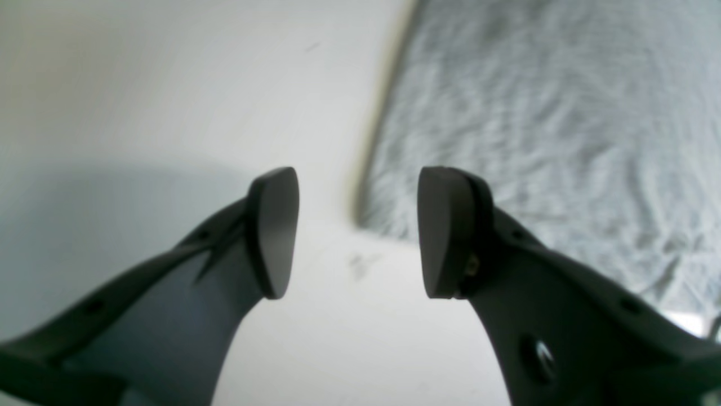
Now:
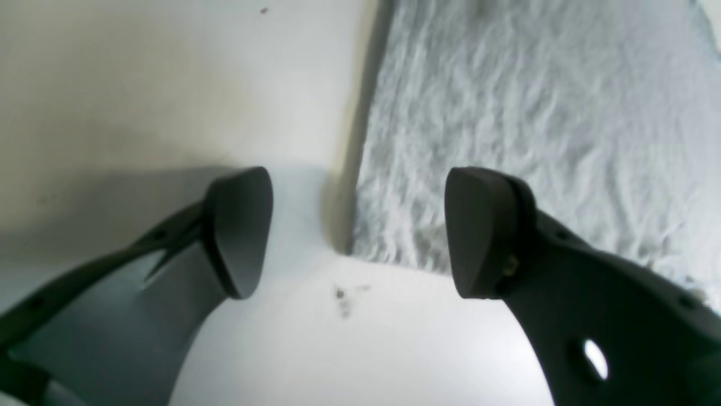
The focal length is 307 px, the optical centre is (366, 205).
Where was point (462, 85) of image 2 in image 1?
[470, 95]
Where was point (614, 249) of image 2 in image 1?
[631, 244]
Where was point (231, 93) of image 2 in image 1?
[283, 107]
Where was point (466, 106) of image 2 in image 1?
[473, 112]
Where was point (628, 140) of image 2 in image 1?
[656, 141]
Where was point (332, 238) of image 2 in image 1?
[352, 214]
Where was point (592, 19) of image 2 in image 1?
[616, 25]
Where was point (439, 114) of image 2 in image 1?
[446, 120]
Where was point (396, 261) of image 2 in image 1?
[403, 237]
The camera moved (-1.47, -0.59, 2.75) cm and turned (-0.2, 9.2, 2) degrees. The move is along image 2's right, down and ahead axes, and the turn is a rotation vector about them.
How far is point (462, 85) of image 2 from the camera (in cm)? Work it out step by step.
In image 1: (470, 95)
Lens distortion: small
Corrected for the turn = (470, 95) rotated by (0.2, -9.2, -2) degrees = (414, 95)
Disparity in x = 414 - 462 = -48 px
Pixels from centre = 414 - 366 = 48 px
Depth = (focal length * move right - pixels from centre * move ahead) / disparity = (307 * (-1.47) - 48 * 2.75) / (-48) = (-451.29 - 132) / (-48) = -583.29 / (-48) = 12.2 cm
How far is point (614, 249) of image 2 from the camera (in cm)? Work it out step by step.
In image 1: (631, 244)
Lens distortion: small
Corrected for the turn = (631, 244) rotated by (0.2, -9.2, -2) degrees = (556, 231)
Disparity in x = 556 - 614 = -58 px
Pixels from centre = 556 - 366 = 190 px
Depth = (focal length * move right - pixels from centre * move ahead) / disparity = (307 * (-1.47) - 190 * 2.75) / (-58) = (-451.29 - 522.5) / (-58) = -973.79 / (-58) = 16.8 cm
